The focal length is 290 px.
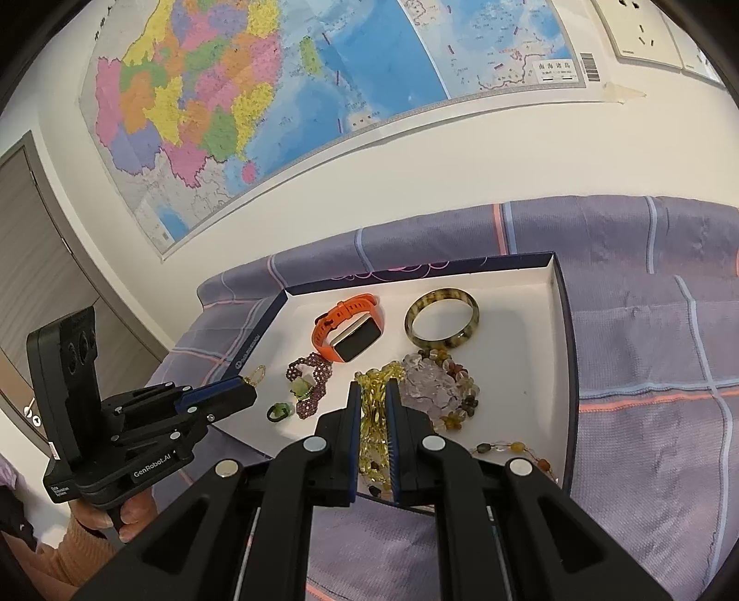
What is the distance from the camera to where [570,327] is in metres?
0.137

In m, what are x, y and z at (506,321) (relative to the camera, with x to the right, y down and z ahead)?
(0.102, 0.001, 0.195)

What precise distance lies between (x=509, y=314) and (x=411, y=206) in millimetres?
165

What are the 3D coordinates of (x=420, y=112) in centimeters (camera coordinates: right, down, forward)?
(4.6, -19.5, 21.1)

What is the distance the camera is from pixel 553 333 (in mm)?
170

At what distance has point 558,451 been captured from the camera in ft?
0.380

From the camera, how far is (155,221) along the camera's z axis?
503mm

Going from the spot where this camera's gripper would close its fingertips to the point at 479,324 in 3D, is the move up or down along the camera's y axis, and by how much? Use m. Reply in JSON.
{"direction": "up", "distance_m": 0.033}

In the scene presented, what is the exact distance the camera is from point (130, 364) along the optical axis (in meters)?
1.028

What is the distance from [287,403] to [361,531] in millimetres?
134

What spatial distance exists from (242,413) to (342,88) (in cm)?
34.2

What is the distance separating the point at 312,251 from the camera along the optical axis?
37.3 centimetres

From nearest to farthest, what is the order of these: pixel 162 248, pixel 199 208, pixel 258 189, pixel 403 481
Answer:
pixel 403 481 < pixel 258 189 < pixel 199 208 < pixel 162 248

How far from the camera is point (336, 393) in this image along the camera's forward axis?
0.224 metres

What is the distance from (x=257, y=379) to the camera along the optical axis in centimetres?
27.5

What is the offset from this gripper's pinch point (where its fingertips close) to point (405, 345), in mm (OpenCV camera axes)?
(27, -16, 96)

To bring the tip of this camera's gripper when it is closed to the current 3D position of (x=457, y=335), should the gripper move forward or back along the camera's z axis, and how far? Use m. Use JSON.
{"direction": "forward", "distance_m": 0.069}

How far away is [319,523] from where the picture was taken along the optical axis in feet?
0.486

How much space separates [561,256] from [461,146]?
0.143 meters

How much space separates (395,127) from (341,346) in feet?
0.708

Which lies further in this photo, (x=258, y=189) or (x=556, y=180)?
(x=258, y=189)

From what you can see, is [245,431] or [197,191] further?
[197,191]

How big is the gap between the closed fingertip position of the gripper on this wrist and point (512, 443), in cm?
8.6

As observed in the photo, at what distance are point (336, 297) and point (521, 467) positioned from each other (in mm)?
264

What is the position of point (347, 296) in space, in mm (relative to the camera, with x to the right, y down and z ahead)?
(-24, -25, 299)

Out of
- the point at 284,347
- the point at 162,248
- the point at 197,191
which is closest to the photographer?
the point at 284,347

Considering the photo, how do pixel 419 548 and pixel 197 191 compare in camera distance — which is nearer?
pixel 419 548
